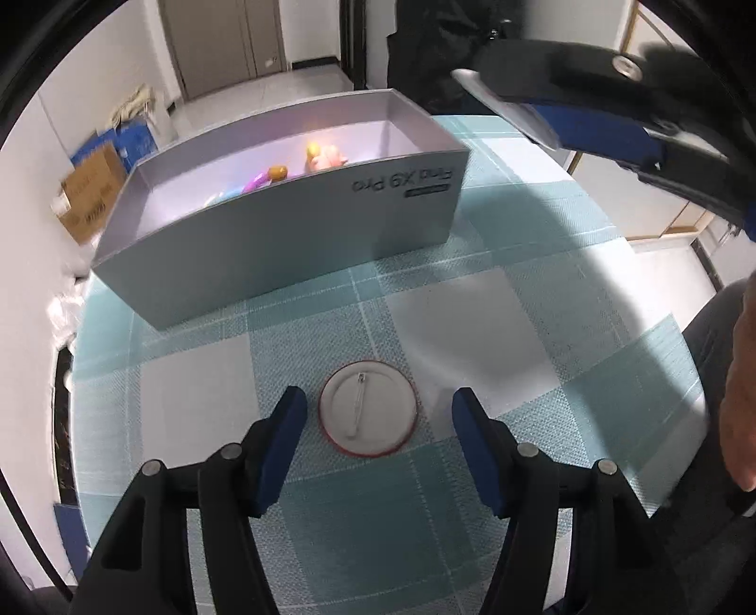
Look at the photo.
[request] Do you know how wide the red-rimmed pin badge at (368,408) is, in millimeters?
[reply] 42 millimeters
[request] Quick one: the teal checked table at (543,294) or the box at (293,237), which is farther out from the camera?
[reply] The teal checked table
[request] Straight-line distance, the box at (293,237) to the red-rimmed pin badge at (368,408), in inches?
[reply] 3.1 inches
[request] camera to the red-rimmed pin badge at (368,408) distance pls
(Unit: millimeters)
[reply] 117 millimeters
